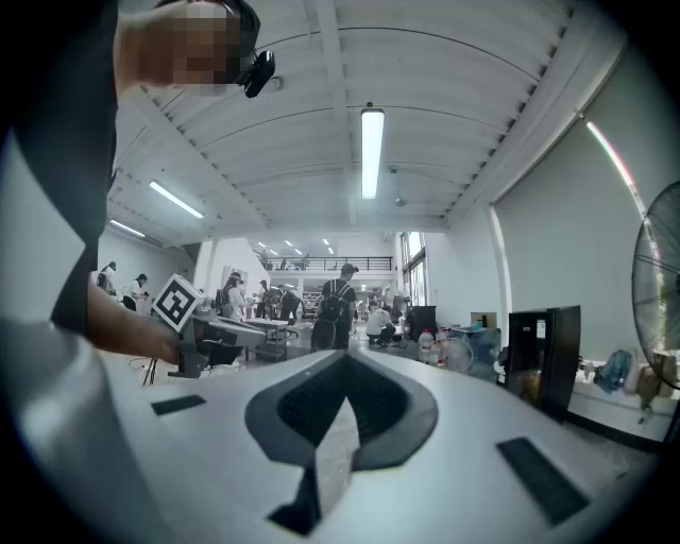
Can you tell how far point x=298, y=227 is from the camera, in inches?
128.2 in
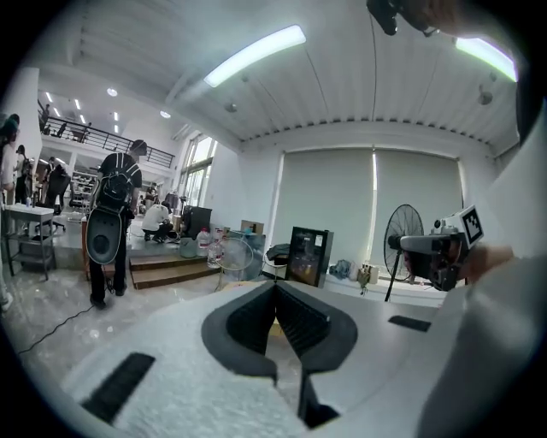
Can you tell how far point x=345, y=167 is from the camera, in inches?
80.2 in
